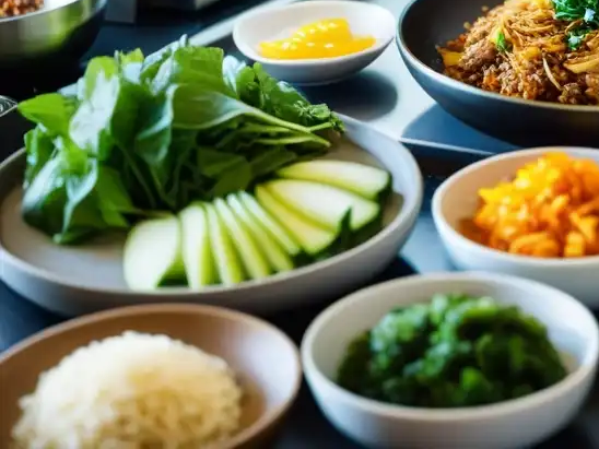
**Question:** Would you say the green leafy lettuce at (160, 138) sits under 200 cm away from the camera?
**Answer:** Yes

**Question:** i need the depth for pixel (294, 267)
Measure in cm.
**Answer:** 119.4 cm

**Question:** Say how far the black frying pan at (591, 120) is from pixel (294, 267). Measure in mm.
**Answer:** 212 mm

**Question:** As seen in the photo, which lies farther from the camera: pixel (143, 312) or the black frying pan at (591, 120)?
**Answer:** The black frying pan at (591, 120)

